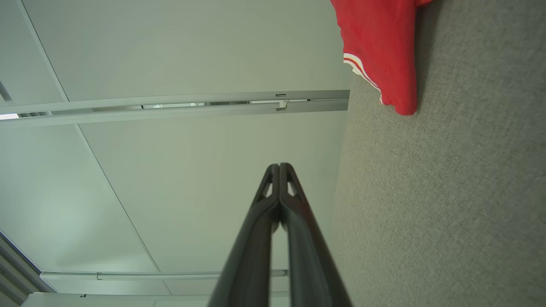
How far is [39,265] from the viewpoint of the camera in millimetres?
691

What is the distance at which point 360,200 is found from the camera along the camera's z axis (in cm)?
27.2

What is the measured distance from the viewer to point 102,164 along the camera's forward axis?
51.1 centimetres

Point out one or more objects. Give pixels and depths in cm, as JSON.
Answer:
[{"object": "garment", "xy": [379, 47], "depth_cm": 16.6}]

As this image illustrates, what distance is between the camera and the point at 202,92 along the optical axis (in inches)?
17.31

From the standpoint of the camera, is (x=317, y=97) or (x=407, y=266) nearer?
(x=407, y=266)

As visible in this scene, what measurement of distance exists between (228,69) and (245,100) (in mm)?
69

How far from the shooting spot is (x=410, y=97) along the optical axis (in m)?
0.161

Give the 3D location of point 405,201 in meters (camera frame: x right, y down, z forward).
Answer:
(0.118, 0.044, 0.183)

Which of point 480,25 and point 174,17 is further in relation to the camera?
point 174,17

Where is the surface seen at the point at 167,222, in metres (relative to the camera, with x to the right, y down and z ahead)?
(-0.297, 0.204, 0.601)

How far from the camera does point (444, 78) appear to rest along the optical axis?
0.134 m

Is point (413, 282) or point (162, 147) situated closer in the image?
point (413, 282)

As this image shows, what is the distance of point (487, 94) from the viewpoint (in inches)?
4.27

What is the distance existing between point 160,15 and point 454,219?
501mm

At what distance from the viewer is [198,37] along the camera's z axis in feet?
1.300

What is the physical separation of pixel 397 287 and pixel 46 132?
0.729m

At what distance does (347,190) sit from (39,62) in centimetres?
63.8
